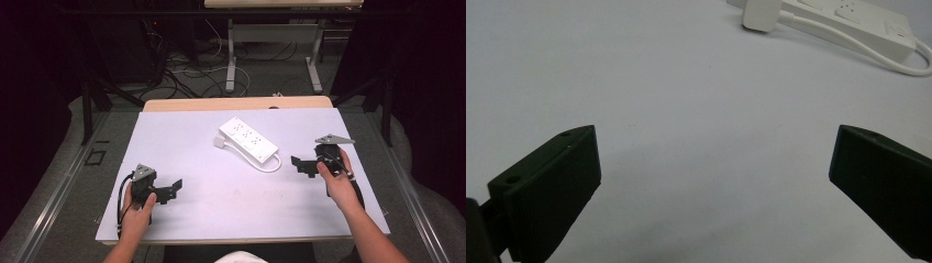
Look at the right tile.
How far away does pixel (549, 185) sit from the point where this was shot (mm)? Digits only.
62
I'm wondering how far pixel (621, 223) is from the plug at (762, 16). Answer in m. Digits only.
0.236
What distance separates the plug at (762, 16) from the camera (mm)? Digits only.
249
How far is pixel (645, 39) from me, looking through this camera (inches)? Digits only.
8.6
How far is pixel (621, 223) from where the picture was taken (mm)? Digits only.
121
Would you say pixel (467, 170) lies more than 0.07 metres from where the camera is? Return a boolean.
True
